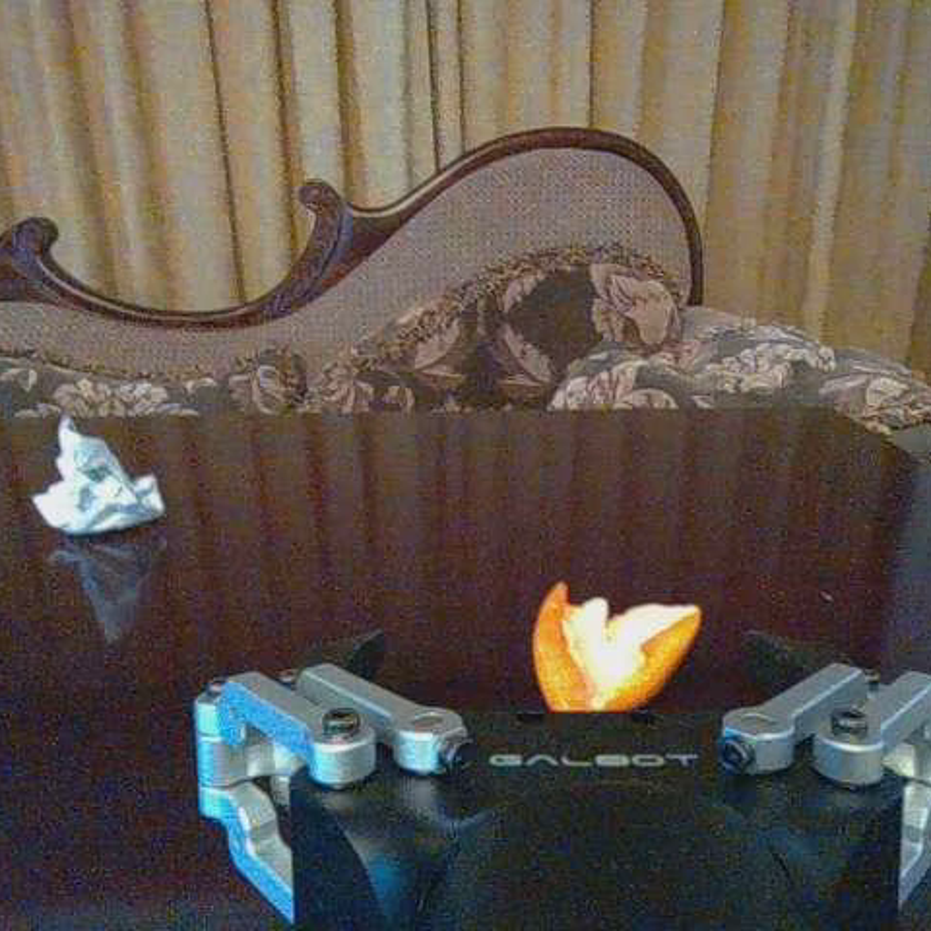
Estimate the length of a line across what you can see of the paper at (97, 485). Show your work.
Physical size: about 3.4 cm
Opposite edges: (67, 531), (116, 459)
Apparent size = sqrt((116 - 67)^2 + (531 - 459)^2) = 87 px
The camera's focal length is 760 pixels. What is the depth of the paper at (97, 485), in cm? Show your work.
Distance = focal length * physical size / apparent size = 760 * 3.4 / 87 = 29.7 cm
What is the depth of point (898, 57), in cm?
208.7
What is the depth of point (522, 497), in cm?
37.1
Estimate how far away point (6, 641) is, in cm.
24.7
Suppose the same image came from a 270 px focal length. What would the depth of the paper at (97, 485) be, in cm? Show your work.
Distance = focal length * physical size / apparent size = 270 * 3.4 / 87 = 10.6 cm
